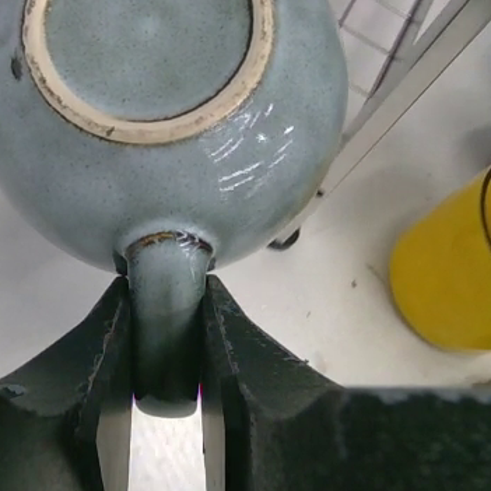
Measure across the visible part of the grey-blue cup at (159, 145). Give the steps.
True size ≈ 8.6 cm
Endpoints: (34, 226), (336, 32)
Size in pixels = √((336 - 34)² + (226 - 32)²) = 359 px
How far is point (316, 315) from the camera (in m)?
0.299
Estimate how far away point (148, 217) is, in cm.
11.9
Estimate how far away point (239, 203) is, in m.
0.121
